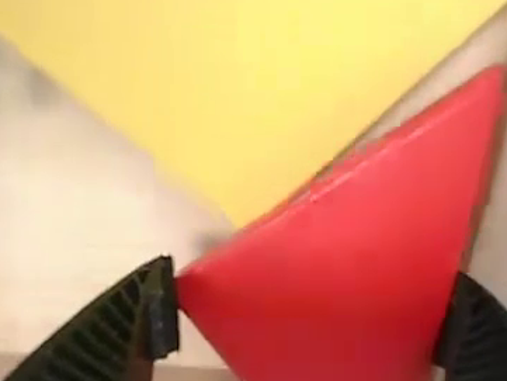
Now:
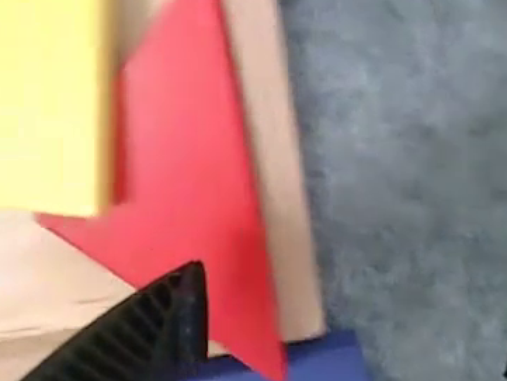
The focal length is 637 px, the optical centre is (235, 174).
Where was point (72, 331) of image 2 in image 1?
[196, 375]
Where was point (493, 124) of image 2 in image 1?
out of view
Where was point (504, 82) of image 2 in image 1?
out of view
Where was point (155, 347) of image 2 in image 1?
on the gripper
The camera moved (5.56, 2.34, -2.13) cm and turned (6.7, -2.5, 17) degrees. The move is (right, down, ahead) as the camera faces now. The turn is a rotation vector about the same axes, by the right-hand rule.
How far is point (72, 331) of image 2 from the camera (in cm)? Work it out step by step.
Same point in image 1: (196, 375)
Lens distortion: small
Corrected for the turn = (196, 375) rotated by (-6.7, 2.5, -17) degrees = (297, 458)
Parallax in x = 297 - 72 = 225 px
Pixels from centre = 297 - 235 = 62 px
Depth = (focal length * move right - pixels from centre * move ahead) / parallax = (637 * 5.56 - 62 * (-2.13)) / 225 = (3541.72 - (-132.06)) / 225 = 3673.78 / 225 = 16.3 cm
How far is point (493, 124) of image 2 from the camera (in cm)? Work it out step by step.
Same point in image 1: out of view, so can't triangulate
Depth by eye ~ 15.8 cm
